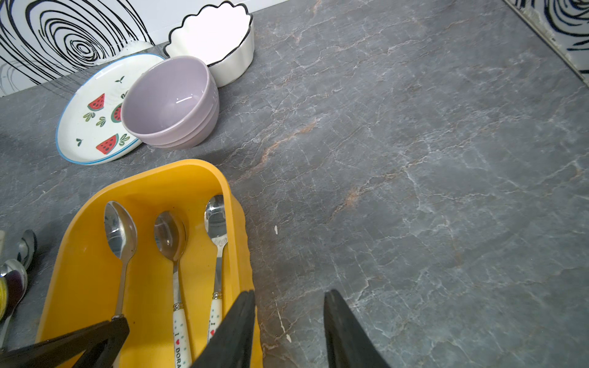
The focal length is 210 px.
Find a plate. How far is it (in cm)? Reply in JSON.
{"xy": [93, 138], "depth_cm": 32.5}
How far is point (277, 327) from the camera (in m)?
0.185
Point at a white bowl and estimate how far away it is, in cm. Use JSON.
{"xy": [230, 26], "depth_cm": 34.0}
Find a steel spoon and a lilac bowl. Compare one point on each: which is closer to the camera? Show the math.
Steel spoon: at (215, 221), depth ~ 21.4 cm
Lilac bowl: at (170, 100), depth ~ 28.1 cm
Compare the depths: 21.4 < 28.1
Closer: steel spoon
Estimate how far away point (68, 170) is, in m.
0.322
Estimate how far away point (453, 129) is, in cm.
22.1
